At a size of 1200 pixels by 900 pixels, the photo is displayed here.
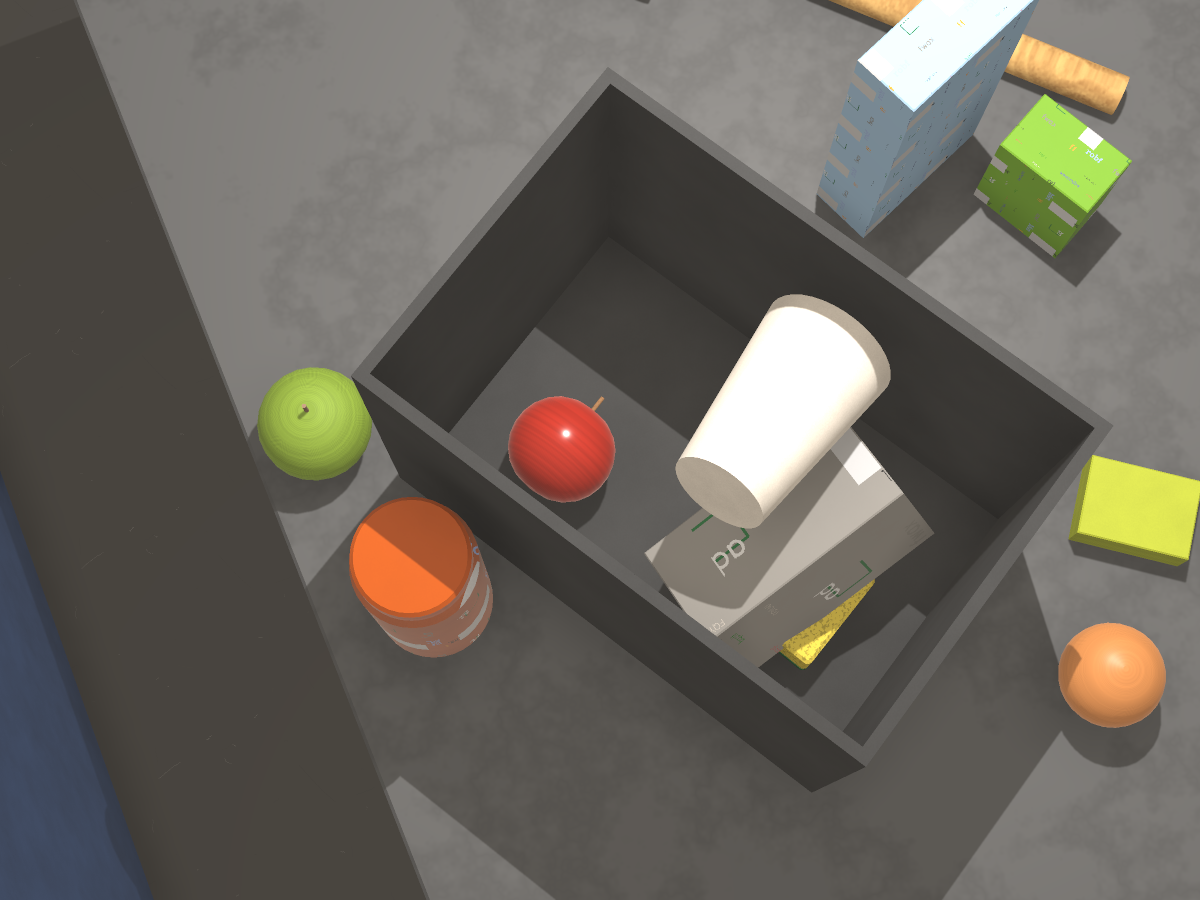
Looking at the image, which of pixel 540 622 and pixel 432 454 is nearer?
pixel 432 454

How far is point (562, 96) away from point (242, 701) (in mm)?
742

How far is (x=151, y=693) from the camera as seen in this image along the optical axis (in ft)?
5.427

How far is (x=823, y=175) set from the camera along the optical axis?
3.587 ft

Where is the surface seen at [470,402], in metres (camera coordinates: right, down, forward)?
(-0.076, -0.028, 1.084)

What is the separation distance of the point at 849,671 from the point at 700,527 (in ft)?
0.455

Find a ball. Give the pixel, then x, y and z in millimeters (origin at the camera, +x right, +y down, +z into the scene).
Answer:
(1111, 675), at (278, 123, 998)

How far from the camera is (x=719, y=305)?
1084 millimetres

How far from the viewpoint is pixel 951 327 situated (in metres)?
0.876

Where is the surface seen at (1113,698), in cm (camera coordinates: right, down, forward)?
(28.0, 13.5, 100.0)

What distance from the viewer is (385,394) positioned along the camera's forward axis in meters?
0.867

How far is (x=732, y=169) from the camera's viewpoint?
2.932 feet

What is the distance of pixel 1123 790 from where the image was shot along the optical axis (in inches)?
40.96

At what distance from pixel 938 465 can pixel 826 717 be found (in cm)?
15.9

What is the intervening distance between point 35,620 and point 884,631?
0.854m

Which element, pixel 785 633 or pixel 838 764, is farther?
pixel 785 633

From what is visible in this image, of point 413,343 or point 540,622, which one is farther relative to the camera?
point 540,622

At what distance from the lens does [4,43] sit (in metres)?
1.804
